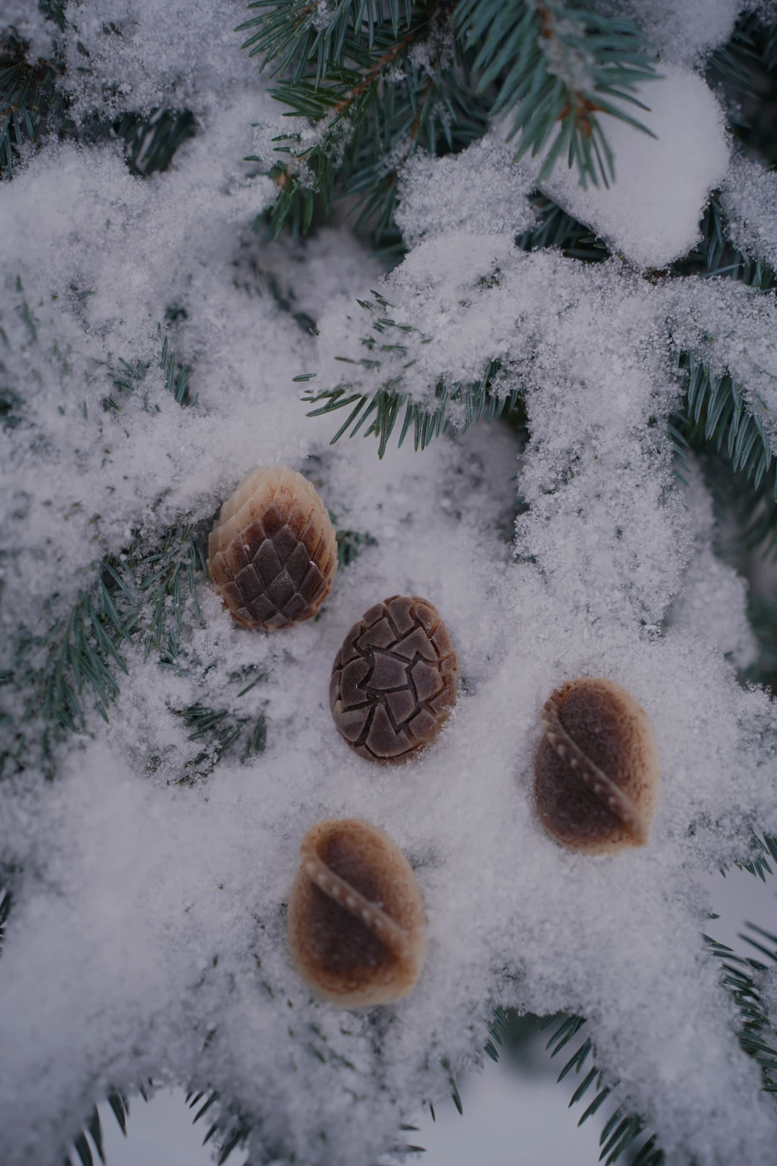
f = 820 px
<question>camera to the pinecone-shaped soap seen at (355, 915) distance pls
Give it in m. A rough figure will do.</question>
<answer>around 0.19 meters</answer>
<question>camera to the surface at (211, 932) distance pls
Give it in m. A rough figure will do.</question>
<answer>around 0.21 meters</answer>
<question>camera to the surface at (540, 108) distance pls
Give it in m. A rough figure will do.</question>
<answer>around 0.18 meters</answer>
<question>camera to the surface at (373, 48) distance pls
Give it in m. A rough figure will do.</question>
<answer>around 0.22 meters</answer>
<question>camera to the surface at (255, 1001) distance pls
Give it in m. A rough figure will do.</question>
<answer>around 0.21 meters</answer>
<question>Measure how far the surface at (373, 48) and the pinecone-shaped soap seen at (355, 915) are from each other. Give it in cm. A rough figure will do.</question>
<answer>around 22 centimeters</answer>
